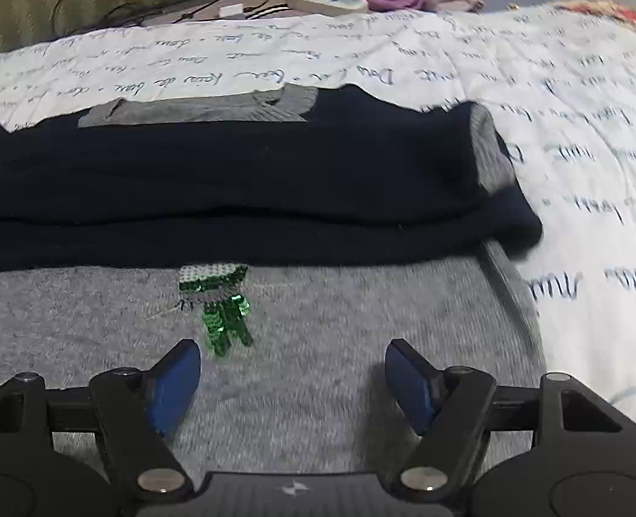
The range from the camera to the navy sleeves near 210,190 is 0.241m.
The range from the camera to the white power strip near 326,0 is 0.750m.
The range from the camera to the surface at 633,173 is 0.258m.
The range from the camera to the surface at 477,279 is 0.199m.
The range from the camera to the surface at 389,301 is 0.193m.
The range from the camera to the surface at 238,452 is 0.144m.
